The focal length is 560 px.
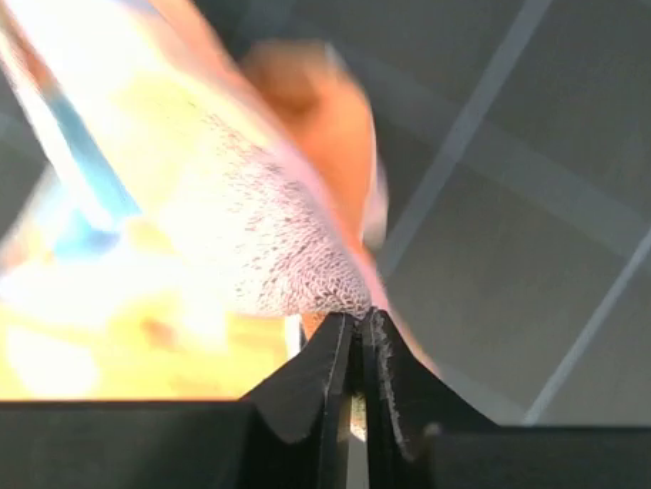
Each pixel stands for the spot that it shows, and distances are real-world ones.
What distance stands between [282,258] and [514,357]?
6.48 inches

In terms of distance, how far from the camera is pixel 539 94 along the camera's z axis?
0.25 metres

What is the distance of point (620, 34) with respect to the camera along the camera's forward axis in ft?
0.79

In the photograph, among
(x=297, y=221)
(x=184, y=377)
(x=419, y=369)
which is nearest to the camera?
(x=419, y=369)

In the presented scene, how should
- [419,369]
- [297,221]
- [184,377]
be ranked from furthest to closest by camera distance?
1. [184,377]
2. [297,221]
3. [419,369]

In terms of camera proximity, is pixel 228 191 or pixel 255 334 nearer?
pixel 228 191

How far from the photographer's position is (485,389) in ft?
0.89

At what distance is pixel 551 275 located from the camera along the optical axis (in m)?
0.26

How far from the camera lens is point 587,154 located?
0.25 metres

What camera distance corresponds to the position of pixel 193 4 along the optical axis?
10.45 inches

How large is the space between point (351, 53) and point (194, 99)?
0.13 m

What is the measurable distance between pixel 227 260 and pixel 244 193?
0.02 meters

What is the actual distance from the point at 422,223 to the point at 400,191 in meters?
0.02

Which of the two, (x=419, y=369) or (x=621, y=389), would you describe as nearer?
(x=419, y=369)

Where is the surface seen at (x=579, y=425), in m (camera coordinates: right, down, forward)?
(0.124, 0.088, 0.262)

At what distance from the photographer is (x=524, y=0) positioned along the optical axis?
24.5 centimetres

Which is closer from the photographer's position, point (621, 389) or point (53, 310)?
point (621, 389)

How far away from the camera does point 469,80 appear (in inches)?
9.95

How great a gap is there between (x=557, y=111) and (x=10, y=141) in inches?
10.43

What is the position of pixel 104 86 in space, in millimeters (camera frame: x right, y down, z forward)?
(-61, -44, 159)

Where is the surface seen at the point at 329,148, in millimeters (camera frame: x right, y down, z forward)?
(2, -36, 210)

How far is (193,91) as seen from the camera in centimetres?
15.2

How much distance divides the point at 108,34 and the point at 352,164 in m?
0.09
